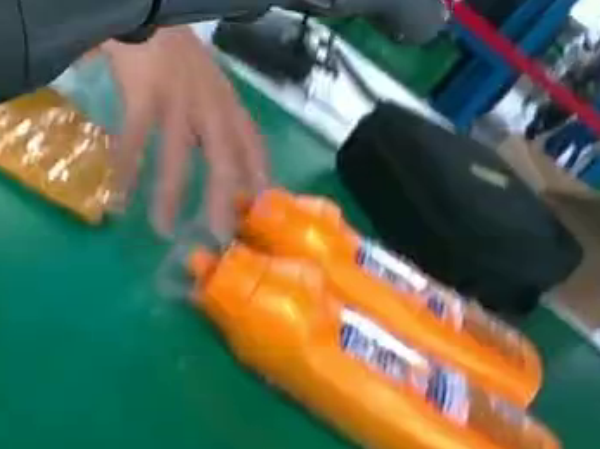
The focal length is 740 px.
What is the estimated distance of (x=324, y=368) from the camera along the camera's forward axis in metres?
0.461

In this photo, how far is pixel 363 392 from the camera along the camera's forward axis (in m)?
0.465

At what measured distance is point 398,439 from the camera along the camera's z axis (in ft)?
1.538

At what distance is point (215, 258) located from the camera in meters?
0.481

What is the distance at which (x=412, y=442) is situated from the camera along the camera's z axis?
0.468 metres
